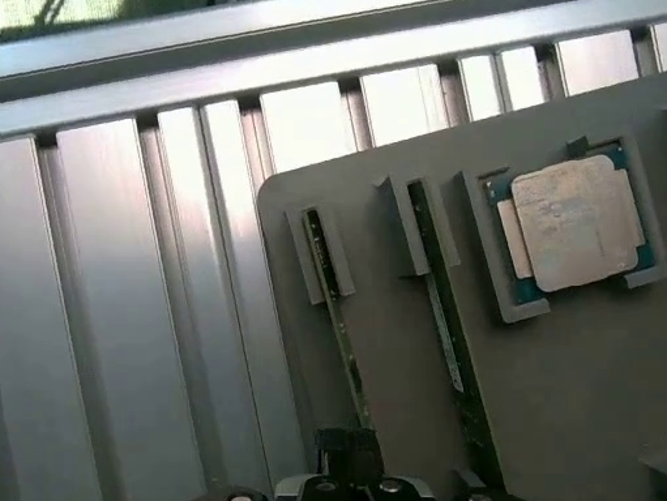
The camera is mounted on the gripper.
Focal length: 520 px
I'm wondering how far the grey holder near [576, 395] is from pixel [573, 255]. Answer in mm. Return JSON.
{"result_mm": 55}
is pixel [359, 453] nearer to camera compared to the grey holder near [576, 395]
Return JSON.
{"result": true}
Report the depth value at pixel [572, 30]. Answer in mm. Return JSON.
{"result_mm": 211}
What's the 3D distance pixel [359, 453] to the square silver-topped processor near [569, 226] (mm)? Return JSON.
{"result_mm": 113}
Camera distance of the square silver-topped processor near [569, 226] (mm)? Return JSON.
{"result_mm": 184}
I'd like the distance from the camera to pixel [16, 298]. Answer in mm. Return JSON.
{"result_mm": 189}
